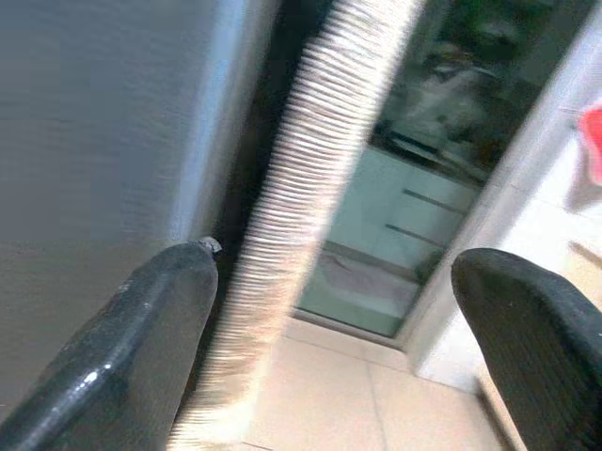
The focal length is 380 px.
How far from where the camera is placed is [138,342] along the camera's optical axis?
61 millimetres

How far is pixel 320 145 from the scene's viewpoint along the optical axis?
10.6cm

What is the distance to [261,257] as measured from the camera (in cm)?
11.8

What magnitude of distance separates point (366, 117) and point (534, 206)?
44.66 inches

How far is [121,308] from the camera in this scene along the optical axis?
65mm

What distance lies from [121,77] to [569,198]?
1228 millimetres

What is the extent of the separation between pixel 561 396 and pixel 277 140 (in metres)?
0.081

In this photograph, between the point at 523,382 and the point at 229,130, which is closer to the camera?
the point at 523,382

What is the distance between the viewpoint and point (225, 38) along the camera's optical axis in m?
0.088

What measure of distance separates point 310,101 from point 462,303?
0.209 feet

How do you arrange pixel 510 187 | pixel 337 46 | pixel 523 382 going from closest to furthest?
pixel 523 382 < pixel 337 46 < pixel 510 187

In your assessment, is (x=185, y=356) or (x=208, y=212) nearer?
(x=185, y=356)

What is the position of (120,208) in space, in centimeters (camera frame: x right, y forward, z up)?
(-4.9, 10.4, 0.6)

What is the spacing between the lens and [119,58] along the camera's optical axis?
0.287ft

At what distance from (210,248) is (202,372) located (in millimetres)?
56

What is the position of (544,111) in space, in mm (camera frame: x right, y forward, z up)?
(674, 1056, 331)

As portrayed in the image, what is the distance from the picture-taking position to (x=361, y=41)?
0.096 m

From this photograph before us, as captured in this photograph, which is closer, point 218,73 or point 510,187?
point 218,73

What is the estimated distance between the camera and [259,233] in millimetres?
113

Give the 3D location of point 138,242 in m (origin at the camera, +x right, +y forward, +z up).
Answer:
(-0.047, 0.111, -0.004)

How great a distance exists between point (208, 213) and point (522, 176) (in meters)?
1.212

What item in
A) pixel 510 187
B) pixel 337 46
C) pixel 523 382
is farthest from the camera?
pixel 510 187

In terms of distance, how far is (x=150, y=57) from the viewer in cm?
8.9
